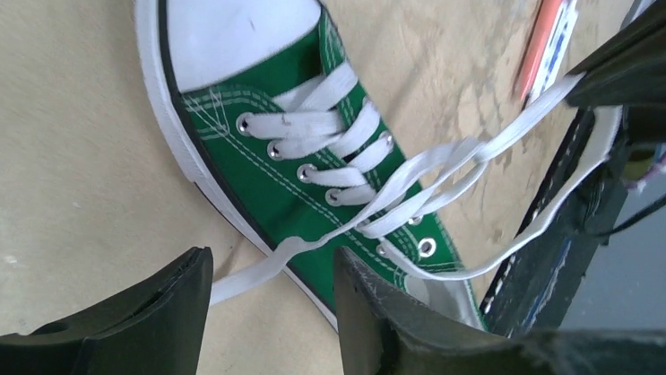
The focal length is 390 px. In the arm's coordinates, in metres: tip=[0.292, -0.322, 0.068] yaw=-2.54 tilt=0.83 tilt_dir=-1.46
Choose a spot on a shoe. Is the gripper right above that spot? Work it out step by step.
Shoe: at (287, 152)
Where the gripper would land: (234, 233)
Error right in the image ≈ 0.012 m
Error up in the image ≈ 0.039 m
Image right, in the arm's axes = (cos(yaw), sin(yaw)) = (cos(-2.54), sin(-2.54)) = (-0.824, -0.566)
Image up, in the arm's axes = (-sin(yaw), cos(yaw)) = (0.566, -0.824)
Move = error right × image right + error up × image up = 0.012 × (-0.824, -0.566) + 0.039 × (0.566, -0.824) = (0.012, -0.039) m
Goal = tip + move = (0.292, -0.322) + (0.012, -0.039) = (0.304, -0.361) m
Length of the move = √(0.012² + (-0.039)²) = 0.041 m
Lined up (within 0.02 m)? 0.041 ≥ 0.02, so no
